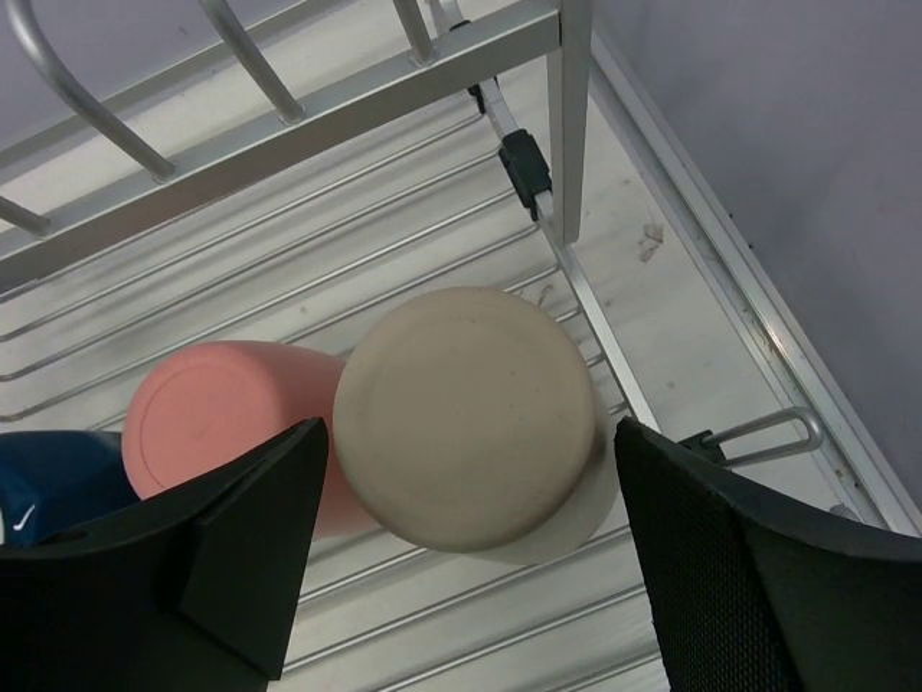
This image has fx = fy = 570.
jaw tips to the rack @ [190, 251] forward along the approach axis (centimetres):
19.4
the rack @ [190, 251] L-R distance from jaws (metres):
left 0.176
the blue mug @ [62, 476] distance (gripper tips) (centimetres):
12.6
